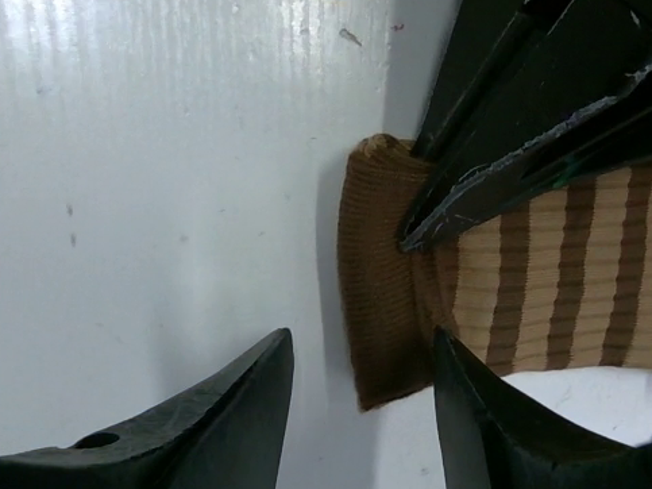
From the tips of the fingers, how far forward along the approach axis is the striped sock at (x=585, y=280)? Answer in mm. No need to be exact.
38 millimeters

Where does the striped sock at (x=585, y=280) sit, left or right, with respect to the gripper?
Right

